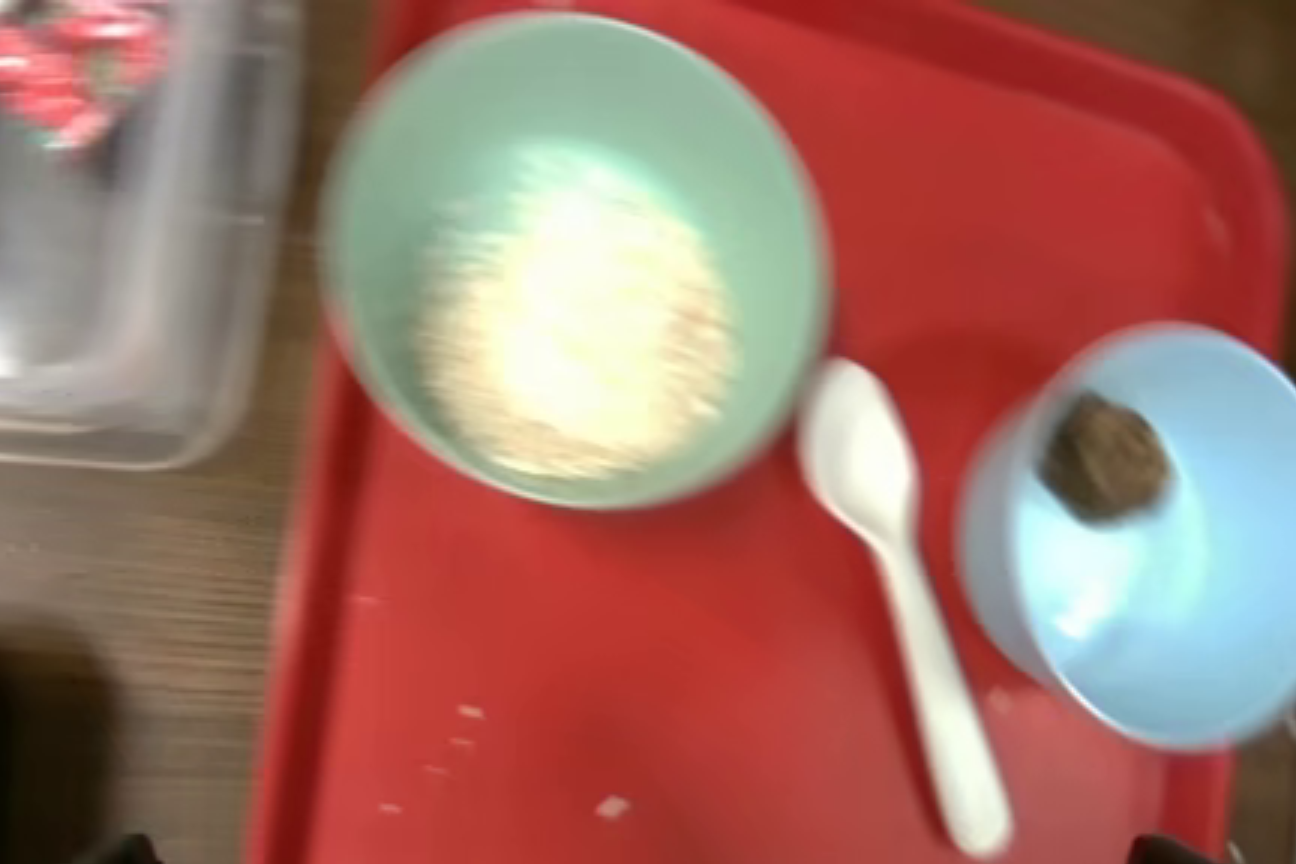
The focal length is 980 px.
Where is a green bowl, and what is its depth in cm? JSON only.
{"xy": [523, 85], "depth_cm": 24.5}
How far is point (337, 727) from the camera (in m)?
0.262
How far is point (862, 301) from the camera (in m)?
0.304
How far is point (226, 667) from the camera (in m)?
0.258
